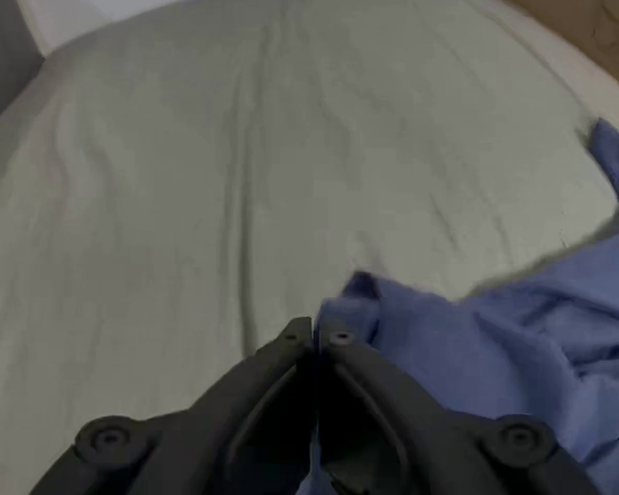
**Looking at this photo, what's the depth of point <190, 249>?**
Approximately 7.8 in

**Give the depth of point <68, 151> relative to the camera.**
Approximately 10.4 in

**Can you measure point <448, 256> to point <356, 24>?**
Approximately 16.5 in

